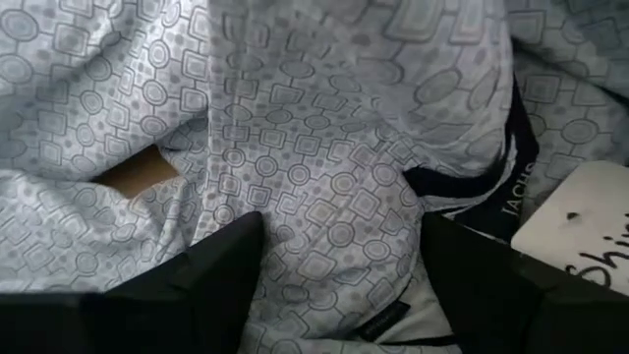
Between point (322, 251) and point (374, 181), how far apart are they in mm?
28

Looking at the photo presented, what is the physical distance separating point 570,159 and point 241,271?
111 millimetres

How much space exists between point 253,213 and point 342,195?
0.029 metres

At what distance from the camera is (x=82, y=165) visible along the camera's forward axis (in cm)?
12.9

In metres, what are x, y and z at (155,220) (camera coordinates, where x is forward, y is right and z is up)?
(0.122, -0.062, -0.017)

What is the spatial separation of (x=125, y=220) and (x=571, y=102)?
0.549 ft

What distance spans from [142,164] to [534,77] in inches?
6.11

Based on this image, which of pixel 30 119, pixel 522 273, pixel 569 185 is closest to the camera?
pixel 522 273

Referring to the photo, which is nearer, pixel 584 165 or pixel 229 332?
pixel 229 332

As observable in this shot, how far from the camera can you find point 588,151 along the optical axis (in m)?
0.104

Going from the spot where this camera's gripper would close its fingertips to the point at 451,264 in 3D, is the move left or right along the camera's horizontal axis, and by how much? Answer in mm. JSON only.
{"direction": "right", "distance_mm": 26}

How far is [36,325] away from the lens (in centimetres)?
3.4

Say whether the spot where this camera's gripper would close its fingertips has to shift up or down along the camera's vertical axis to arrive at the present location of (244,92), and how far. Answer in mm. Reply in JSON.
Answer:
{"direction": "up", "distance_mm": 45}

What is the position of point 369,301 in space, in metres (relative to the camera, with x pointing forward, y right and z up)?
(0.097, 0.016, -0.038)

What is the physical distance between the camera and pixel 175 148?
0.419 feet

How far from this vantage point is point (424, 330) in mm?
96

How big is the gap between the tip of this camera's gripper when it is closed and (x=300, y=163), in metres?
0.028

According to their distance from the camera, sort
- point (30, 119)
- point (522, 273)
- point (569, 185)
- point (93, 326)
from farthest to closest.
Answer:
point (30, 119)
point (569, 185)
point (522, 273)
point (93, 326)

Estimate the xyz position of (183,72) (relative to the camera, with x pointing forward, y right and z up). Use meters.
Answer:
(0.110, -0.046, 0.036)

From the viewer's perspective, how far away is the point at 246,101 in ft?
0.338

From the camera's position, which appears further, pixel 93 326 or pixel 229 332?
pixel 229 332

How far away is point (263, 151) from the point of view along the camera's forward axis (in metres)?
0.109

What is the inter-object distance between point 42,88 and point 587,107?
0.639 ft

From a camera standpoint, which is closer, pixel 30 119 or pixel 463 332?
pixel 463 332

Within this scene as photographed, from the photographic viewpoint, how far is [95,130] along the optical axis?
0.406 ft

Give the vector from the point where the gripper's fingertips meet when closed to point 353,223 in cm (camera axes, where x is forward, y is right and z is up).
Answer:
(-0.8, 0.1, 0.3)

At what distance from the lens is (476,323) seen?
0.077 m
